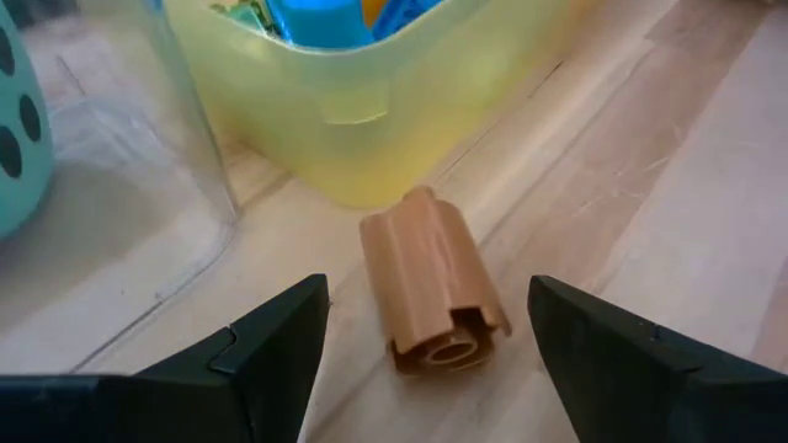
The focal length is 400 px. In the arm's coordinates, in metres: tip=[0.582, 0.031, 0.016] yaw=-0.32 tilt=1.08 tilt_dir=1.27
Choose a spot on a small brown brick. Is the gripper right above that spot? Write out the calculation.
Small brown brick: at (430, 289)
Going straight down, the gripper lands at: (433, 295)
Offset right in the picture ≈ -0.001 m
Offset up in the picture ≈ -0.006 m
Picture right, in the arm's axes = (cos(yaw), sin(yaw)) = (cos(-0.32), sin(-0.32)) = (0.949, -0.315)
Picture up, in the arm's axes = (-sin(yaw), cos(yaw)) = (0.315, 0.949)
Move = offset right × picture right + offset up × picture up = -0.001 × (0.949, -0.315) + (-0.006) × (0.315, 0.949) = (-0.003, -0.005) m
New position = tip + move = (0.582, 0.031) + (-0.003, -0.005) = (0.579, 0.026) m
Distance to move = √((-0.003)² + (-0.005)²) = 0.006 m
Lined up (within 0.02 m)? 0.006 < 0.02, so yes
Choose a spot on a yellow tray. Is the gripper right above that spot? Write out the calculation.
Yellow tray: at (357, 123)
Going straight down, the gripper lands at: (433, 295)
Offset right in the picture ≈ -0.021 m
Offset up in the picture ≈ 0.044 m
Picture right, in the arm's axes = (cos(yaw), sin(yaw)) = (cos(-0.32), sin(-0.32)) = (0.949, -0.315)
Picture up, in the arm's axes = (-sin(yaw), cos(yaw)) = (0.315, 0.949)
Move = offset right × picture right + offset up × picture up = -0.021 × (0.949, -0.315) + 0.044 × (0.315, 0.949) = (-0.006, 0.048) m
New position = tip + move = (0.582, 0.031) + (-0.006, 0.048) = (0.576, 0.079) m
Distance to move = √((-0.006)² + 0.048²) = 0.048 m
Lined up (within 0.02 m)? 0.048 ≥ 0.02, so no
